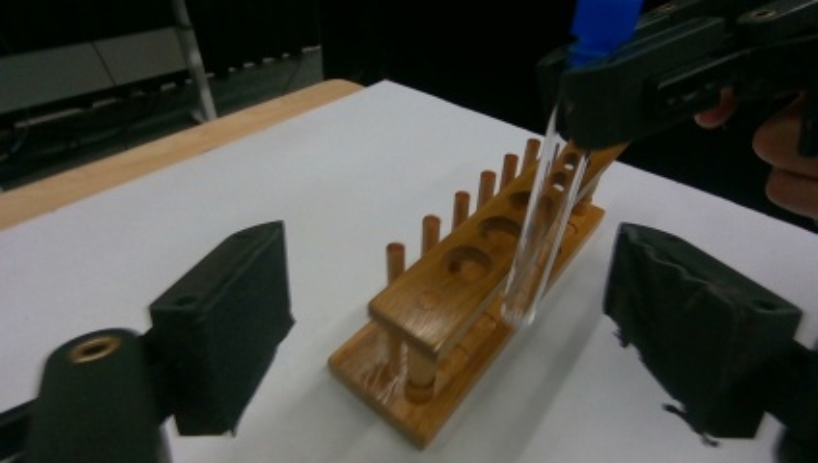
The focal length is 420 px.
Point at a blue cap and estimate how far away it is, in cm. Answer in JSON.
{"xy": [608, 31], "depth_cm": 11.3}
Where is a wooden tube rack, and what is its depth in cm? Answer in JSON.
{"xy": [456, 298], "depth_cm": 17.0}
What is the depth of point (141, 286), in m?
0.280
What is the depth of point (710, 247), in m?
0.333
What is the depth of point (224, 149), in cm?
41.9
